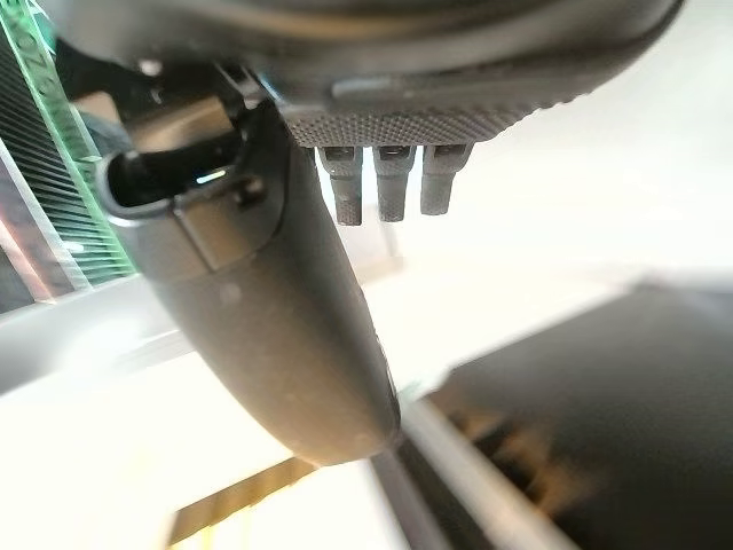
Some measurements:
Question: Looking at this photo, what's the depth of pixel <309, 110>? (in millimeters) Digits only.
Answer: 56

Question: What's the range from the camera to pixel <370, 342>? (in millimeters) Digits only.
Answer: 81

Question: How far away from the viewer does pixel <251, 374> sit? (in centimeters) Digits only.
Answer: 6.6

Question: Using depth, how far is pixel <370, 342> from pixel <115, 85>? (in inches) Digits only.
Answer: 2.5

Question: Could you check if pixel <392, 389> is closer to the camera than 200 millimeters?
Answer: Yes

